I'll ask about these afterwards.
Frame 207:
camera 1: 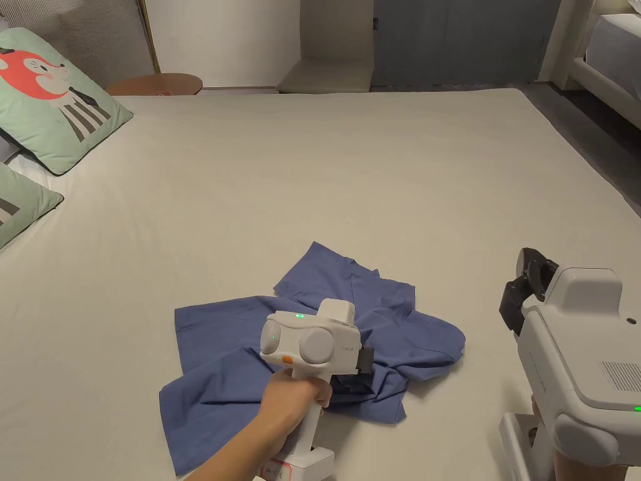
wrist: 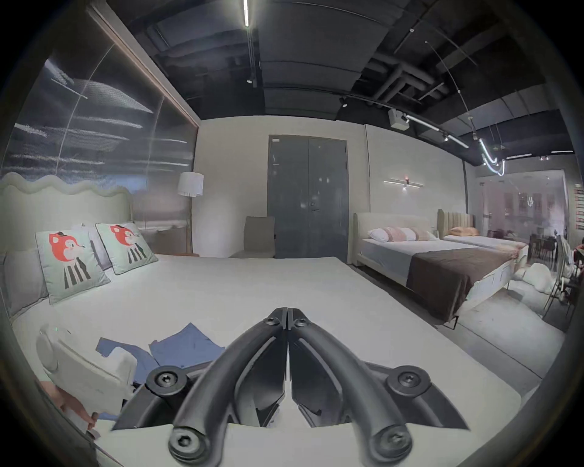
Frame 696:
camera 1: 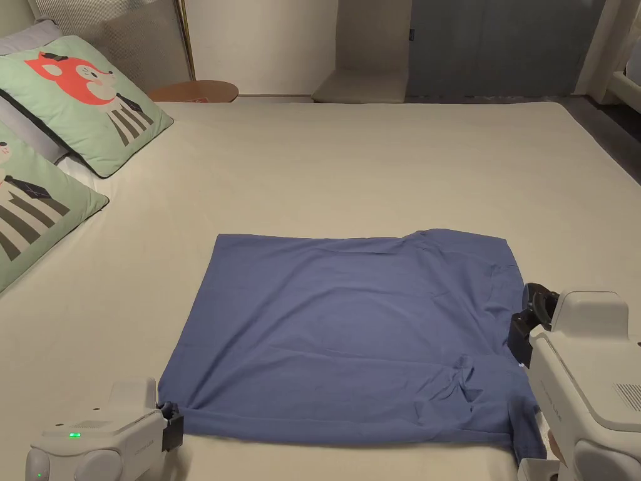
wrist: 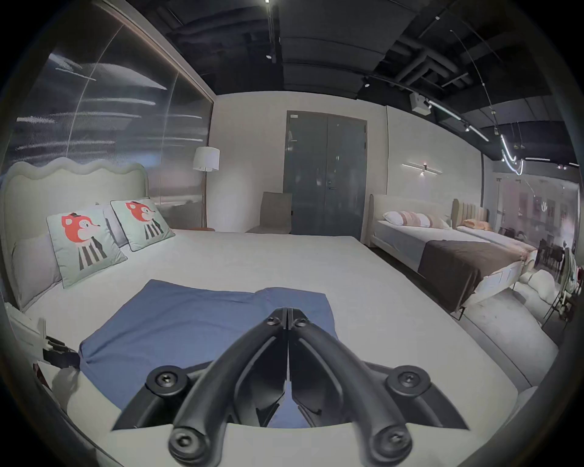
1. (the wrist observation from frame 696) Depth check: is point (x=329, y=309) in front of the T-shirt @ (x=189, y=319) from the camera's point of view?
No.
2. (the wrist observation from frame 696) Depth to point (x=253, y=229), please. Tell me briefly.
The camera is 1.89 m from point (x=253, y=229).
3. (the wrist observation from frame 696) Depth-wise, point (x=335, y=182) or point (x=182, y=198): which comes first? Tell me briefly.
Should be point (x=182, y=198).
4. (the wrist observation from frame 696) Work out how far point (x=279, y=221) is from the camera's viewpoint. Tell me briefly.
Estimated at 2.01 m.
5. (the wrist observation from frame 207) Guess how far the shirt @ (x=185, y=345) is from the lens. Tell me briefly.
Somewhere near 0.33 m.
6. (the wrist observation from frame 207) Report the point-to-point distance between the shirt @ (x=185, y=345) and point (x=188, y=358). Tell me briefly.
Straight line: 0.05 m.
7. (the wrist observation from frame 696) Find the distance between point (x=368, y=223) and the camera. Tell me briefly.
About 2.90 m from the camera.
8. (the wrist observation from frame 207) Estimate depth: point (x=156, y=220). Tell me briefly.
I'd estimate 1.78 m.
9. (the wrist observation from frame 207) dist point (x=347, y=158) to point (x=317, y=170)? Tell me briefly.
Straight line: 0.64 m.
